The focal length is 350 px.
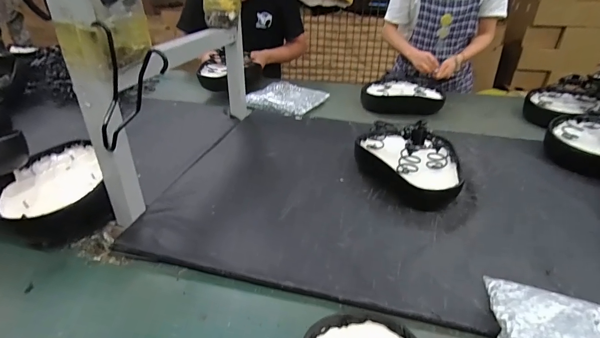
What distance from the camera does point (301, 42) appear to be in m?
1.573

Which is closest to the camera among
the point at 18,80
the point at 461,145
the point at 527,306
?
the point at 527,306

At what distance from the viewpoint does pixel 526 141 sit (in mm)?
969

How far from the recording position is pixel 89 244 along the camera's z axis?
63.9 cm

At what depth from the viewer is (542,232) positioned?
64.8 centimetres

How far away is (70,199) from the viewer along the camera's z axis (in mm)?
622

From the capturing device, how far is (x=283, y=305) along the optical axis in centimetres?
52.9

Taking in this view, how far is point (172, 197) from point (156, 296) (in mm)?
229

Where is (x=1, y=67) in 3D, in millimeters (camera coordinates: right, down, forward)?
(-1045, -355, 1209)

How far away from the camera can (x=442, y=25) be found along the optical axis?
1.290m

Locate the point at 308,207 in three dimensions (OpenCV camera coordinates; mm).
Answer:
(18, 78, 690)

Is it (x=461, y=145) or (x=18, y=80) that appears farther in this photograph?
(x=18, y=80)

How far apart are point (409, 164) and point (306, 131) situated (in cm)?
37.1

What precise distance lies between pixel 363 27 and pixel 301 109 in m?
1.257

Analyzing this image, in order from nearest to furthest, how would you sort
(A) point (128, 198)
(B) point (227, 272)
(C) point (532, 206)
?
(B) point (227, 272) < (A) point (128, 198) < (C) point (532, 206)

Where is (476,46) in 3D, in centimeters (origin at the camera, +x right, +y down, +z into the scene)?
(66.4, -46.2, 130.2)

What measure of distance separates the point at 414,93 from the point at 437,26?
11.91 inches

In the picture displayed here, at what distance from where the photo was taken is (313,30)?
7.117 feet

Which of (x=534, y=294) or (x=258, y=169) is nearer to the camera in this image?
(x=534, y=294)

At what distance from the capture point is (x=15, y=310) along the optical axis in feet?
1.702

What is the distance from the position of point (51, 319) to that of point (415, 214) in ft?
2.102

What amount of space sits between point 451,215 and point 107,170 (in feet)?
2.142
